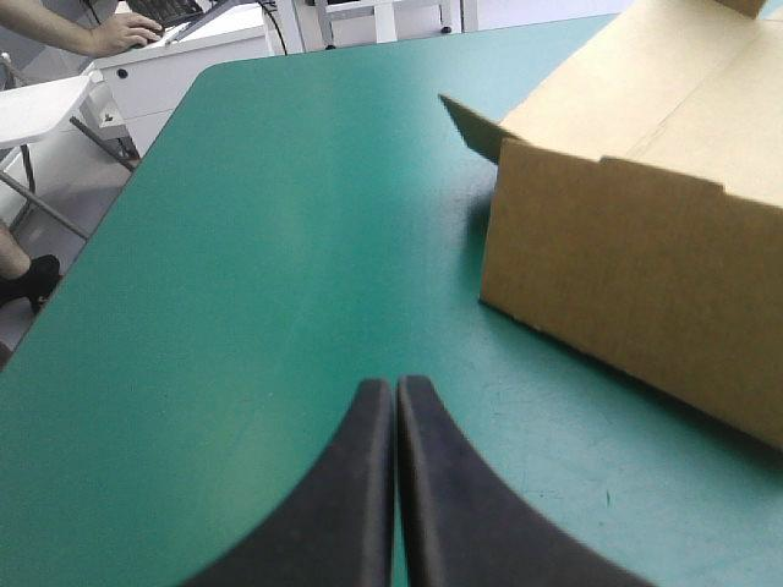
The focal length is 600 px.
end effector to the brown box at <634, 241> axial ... 166 mm
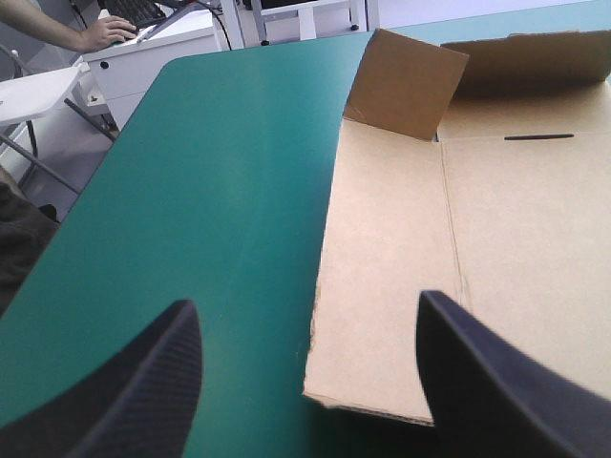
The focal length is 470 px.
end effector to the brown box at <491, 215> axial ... 253 mm
